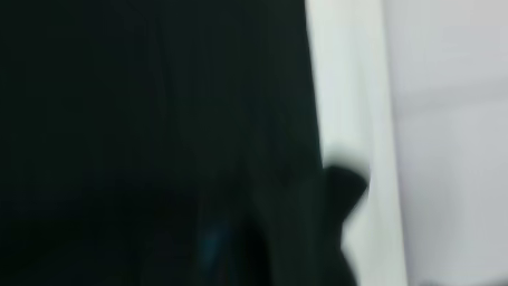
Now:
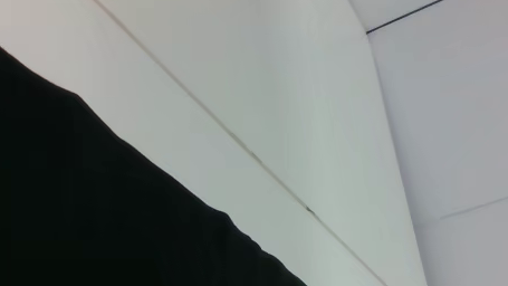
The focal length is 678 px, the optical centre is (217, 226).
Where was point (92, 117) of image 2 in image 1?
out of view
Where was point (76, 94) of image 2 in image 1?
out of view
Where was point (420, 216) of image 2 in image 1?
out of view
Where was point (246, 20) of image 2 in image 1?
out of view
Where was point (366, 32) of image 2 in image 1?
out of view
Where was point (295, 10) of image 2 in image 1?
out of view
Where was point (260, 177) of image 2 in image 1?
out of view
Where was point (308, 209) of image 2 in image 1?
out of view
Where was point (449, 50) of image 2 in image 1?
out of view
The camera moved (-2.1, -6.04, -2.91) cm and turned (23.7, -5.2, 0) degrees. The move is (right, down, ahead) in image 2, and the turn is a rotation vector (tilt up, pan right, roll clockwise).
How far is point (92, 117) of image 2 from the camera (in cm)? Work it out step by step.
Same point in image 1: out of view, so can't triangulate
Depth by eye ≈ 33.4 cm
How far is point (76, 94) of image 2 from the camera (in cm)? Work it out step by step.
Same point in image 1: out of view, so can't triangulate
Depth by eye ≈ 32.8 cm
